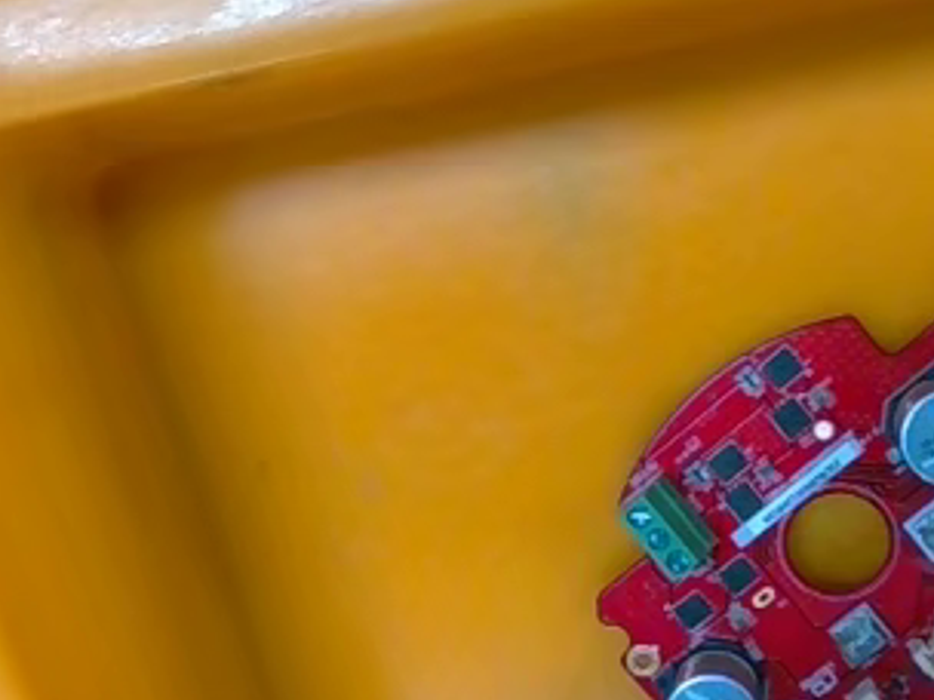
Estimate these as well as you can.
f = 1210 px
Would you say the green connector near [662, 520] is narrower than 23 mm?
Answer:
Yes
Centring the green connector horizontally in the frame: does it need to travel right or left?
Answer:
Left
